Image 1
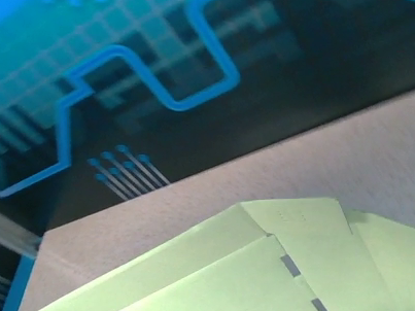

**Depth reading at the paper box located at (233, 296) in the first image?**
22.7 centimeters

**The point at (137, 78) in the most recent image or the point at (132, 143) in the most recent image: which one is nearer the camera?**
The point at (137, 78) in the most recent image

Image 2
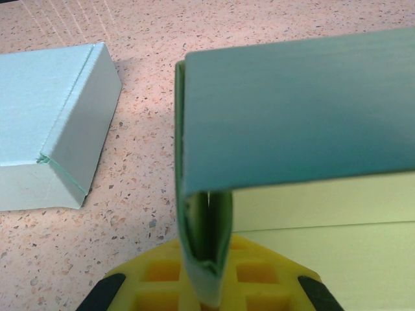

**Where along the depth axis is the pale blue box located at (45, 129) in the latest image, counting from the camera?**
13.2 centimeters

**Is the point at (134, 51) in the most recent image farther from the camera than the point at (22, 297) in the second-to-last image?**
No

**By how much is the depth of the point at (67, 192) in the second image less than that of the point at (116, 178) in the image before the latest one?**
66.7 centimeters

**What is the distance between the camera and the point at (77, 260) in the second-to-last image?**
82.0 centimeters

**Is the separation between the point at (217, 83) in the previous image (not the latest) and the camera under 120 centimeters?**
Yes

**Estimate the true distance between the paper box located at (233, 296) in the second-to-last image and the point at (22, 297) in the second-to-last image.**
77.0 centimeters

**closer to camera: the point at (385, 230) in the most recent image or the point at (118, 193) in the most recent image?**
The point at (385, 230) in the most recent image

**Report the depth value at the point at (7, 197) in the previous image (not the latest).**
87.1 centimeters

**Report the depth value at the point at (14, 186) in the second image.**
13.5 centimeters

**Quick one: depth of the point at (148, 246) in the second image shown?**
13.4 centimeters

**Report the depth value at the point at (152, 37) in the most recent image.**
25.0 centimeters

